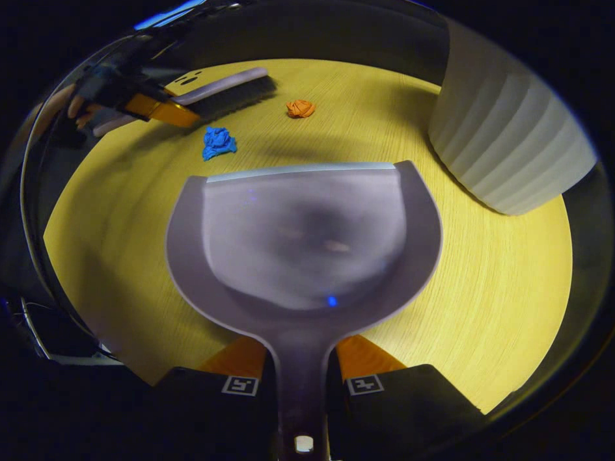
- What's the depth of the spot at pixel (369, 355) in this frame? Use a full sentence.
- In this image, the depth of the spot at pixel (369, 355) is roughly 8.8 cm.
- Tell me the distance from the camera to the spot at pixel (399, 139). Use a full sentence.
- The spot at pixel (399, 139) sits 19.9 cm from the camera.
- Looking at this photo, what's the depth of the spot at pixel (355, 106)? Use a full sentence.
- The image puts the spot at pixel (355, 106) at a depth of 22.4 cm.
